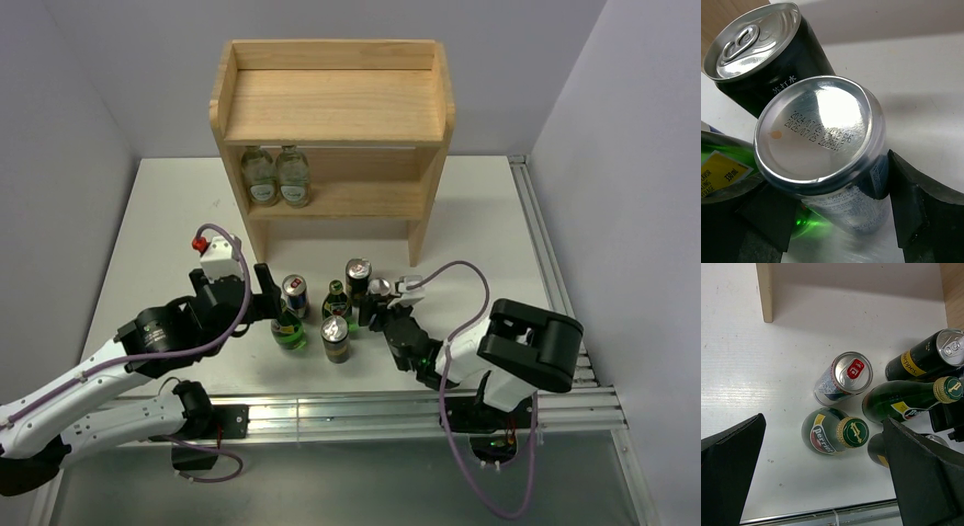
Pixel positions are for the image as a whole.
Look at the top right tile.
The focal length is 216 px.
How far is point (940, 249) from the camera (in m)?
0.064
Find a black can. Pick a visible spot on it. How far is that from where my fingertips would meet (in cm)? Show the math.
Where the fingertips would meet: at (844, 157), depth ≈ 14.9 cm
Black can: at (766, 61), depth ≈ 9.1 cm
Forward = object depth - fingertip depth = 9.1 - 14.9 = -5.8 cm
Right of the fingertips ≈ -3.1 cm
Down from the fingertips ≈ -4.8 cm
Distance = √(forward² + right² + down²) = √((-5.8)² + (-3.1)² + (-4.8)²) = 8.1 cm
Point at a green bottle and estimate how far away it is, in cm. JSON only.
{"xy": [705, 170], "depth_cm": 11.3}
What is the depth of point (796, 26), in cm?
9.5
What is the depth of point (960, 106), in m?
0.209
